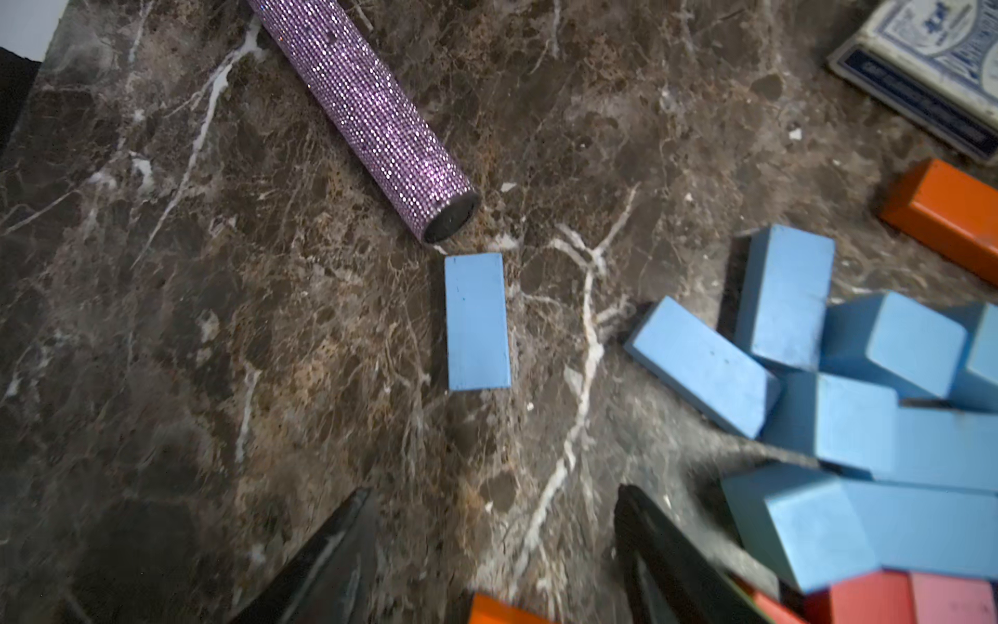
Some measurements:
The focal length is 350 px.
lateral delta fingertips to the narrow light blue block located at <473, 274> Answer: 0.8 cm to the left, approximately.
The long blue brick located at <833, 419>, left or right of the fingertips, and how much? Answer: Estimate: 13.1 cm to the right.
End effector frame, image vertical: up or down toward the narrow light blue block located at <473, 274>? Answer: Up in the wrist-cam view.
